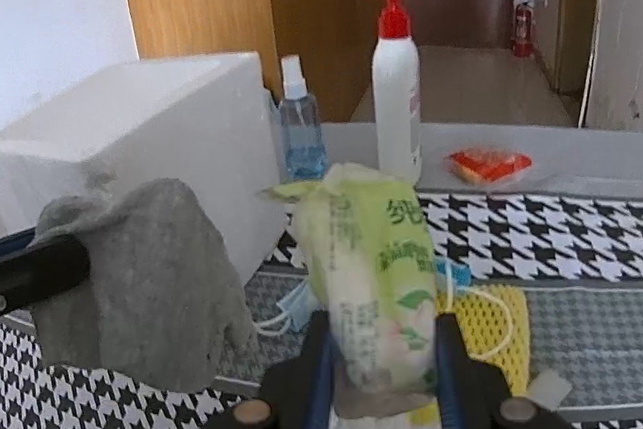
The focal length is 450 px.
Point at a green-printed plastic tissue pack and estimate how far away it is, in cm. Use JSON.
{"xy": [359, 227], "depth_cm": 12.9}
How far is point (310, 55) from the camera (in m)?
1.768
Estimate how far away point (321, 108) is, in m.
1.970
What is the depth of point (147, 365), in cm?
13.5
